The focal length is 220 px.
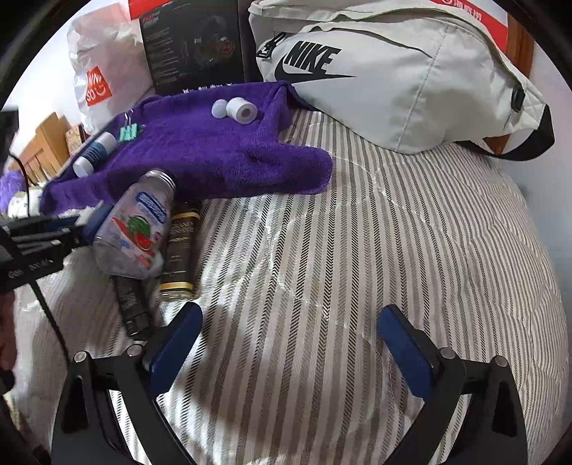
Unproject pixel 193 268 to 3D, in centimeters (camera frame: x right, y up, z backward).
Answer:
(-6.3, -1.6, -13.2)

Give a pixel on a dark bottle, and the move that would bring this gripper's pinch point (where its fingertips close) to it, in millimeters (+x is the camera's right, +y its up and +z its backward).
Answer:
[180,246], offset (-73, 34, -1)

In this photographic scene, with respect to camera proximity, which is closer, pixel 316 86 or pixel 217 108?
pixel 316 86

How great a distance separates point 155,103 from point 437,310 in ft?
1.48

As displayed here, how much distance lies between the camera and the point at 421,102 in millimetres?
144

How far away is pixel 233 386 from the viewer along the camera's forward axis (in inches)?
3.62

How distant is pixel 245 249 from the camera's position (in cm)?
14.0

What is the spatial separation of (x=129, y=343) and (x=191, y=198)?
0.12 meters

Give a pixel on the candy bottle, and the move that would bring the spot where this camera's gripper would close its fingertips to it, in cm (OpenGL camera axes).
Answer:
(137, 225), offset (-9.1, 4.7, 2.2)

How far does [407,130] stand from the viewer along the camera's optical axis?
18.0cm

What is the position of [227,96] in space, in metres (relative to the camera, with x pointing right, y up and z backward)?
(-0.093, 0.214, -0.259)

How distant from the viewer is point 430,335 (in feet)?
0.34

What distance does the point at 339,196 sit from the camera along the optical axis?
16.5 centimetres

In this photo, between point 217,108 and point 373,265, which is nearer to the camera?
point 373,265

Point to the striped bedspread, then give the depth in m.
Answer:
(393,250), 0.137 m

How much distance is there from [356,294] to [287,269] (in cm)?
4.4

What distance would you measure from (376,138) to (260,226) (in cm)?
16.3

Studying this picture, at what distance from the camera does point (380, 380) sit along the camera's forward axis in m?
0.09

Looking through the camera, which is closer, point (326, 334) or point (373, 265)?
point (326, 334)

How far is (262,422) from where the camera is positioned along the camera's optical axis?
8.1 cm
